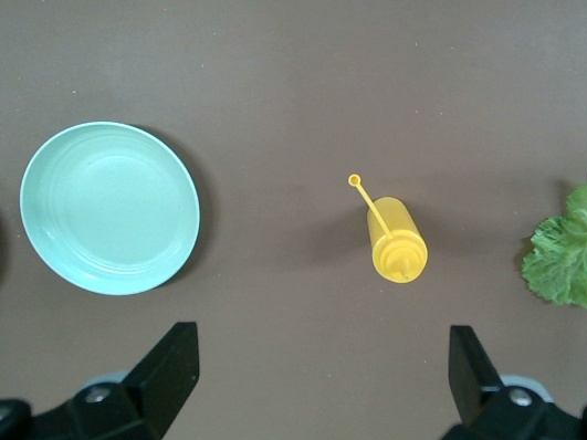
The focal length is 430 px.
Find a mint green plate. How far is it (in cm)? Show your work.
Position in the image: (108, 201)
Opposite edges: (45, 143), (174, 272)
Apparent size = √((174 - 45)² + (272 - 143)²) = 182 px
Physical size ≈ 19.8 cm
Distance = focal length · physical size / apparent size = 430 · 19.8 / 182 = 46.8 cm
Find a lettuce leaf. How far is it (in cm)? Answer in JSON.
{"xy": [568, 262], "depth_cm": 49.5}
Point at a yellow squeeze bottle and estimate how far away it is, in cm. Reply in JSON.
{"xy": [399, 248], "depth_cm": 35.5}
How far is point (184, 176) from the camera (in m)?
0.479
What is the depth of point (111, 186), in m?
0.490
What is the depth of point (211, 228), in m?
0.504
